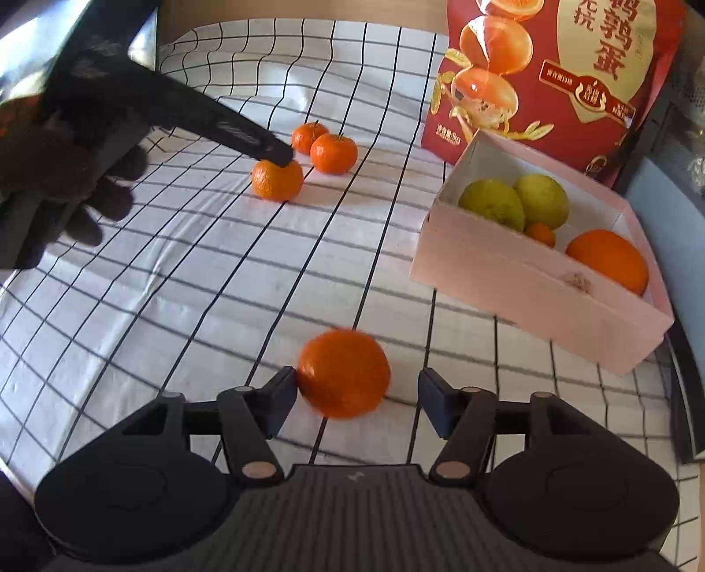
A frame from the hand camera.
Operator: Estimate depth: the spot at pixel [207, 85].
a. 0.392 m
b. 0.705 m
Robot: a.
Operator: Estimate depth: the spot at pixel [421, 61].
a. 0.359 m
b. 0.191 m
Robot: a.
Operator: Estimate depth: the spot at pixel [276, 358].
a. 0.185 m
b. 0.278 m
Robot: a.
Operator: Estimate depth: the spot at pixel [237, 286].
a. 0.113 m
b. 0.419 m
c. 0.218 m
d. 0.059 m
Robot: c.
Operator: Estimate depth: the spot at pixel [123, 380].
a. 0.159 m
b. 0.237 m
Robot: a.
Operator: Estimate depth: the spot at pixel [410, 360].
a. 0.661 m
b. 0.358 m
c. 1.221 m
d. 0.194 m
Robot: d.
